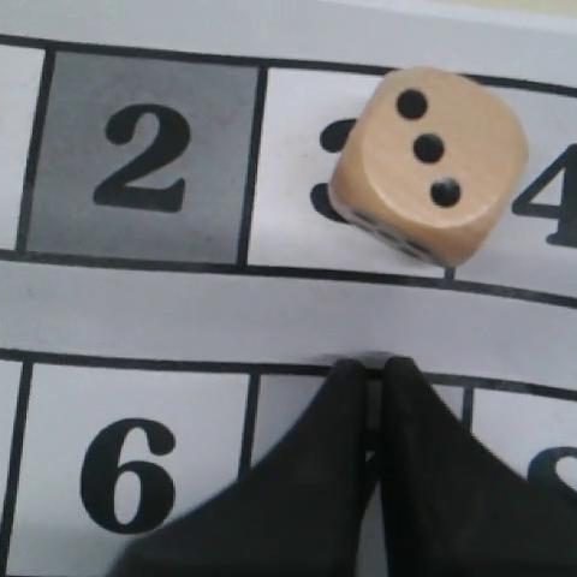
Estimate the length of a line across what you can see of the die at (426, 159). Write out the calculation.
Physical size ≈ 3.0 cm
Endpoints: (356, 122), (506, 203)
Size in the image = sqrt((506 - 356)^2 + (203 - 122)^2) = 170 px
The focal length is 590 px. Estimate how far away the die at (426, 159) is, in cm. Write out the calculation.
Distance from the camera = focal length * physical size / size in the image = 590 * 3.0 / 170 = 10.4 cm
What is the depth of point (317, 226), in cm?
13.0
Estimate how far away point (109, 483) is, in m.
0.12
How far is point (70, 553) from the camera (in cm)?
12.2
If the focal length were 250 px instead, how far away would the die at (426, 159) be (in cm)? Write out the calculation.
Distance from the camera = focal length * physical size / size in the image = 250 * 3.0 / 170 = 4.4 cm
